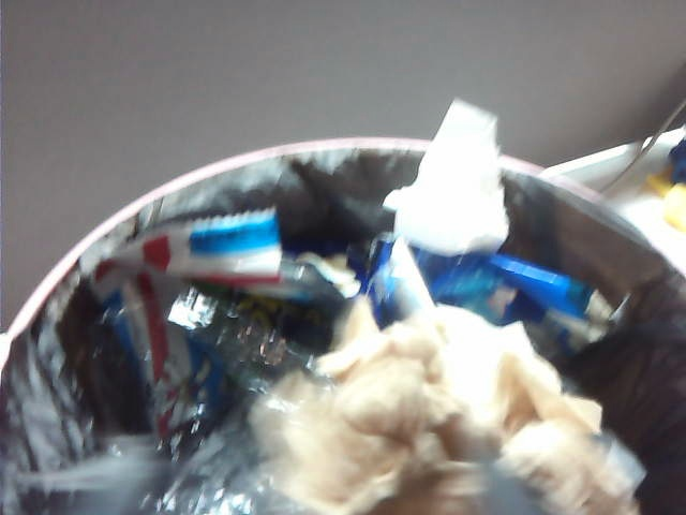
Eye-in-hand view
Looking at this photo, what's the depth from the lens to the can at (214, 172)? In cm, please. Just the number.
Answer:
23.0
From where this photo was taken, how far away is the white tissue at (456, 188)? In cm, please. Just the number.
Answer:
23.5
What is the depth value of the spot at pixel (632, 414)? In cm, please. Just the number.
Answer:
17.9
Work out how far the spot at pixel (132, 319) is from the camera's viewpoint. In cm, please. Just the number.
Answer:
18.9
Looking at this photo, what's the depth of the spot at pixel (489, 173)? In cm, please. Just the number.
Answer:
23.4
